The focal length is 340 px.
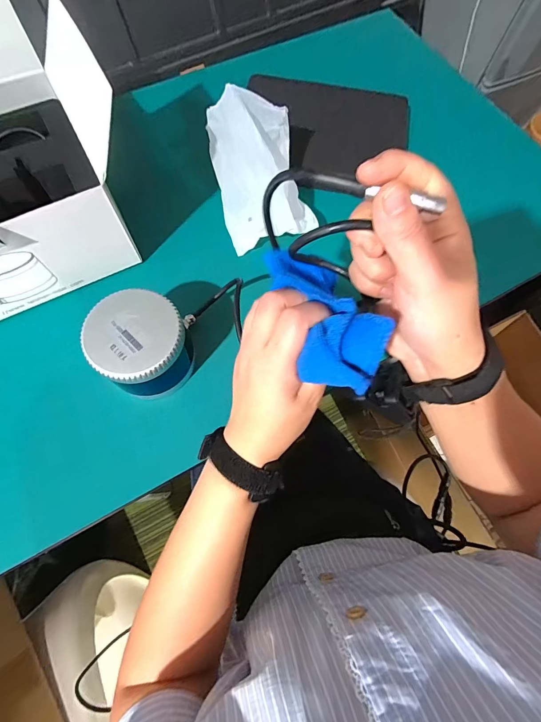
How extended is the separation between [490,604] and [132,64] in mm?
1062

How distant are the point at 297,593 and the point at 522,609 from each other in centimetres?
15.6

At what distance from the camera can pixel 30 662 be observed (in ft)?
1.72

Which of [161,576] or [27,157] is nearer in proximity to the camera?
[161,576]

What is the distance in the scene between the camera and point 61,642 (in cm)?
57.3

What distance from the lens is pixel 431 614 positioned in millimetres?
206

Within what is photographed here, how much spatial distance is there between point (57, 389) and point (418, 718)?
56.1 centimetres

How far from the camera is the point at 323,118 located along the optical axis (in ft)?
1.72

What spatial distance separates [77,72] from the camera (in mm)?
393

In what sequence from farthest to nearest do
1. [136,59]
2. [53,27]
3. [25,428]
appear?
[136,59] > [25,428] > [53,27]

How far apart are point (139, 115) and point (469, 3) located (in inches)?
39.20

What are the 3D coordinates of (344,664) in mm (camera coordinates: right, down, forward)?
(41, 171, 193)

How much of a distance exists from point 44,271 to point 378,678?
18.72 inches

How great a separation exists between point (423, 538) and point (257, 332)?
1.301 ft

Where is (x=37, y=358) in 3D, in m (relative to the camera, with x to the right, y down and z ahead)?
(-0.354, -0.004, 0.521)

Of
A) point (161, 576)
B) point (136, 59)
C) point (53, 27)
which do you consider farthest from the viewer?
point (136, 59)

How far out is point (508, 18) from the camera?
86.9 cm

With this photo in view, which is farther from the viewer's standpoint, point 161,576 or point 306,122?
point 306,122

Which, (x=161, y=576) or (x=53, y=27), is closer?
(x=161, y=576)

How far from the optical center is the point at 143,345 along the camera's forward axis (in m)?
0.34

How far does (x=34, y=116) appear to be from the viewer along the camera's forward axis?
43.5 cm

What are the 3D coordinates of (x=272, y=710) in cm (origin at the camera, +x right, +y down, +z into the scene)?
(0.1, 18.6, 18.3)

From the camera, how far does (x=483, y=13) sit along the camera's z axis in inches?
35.54
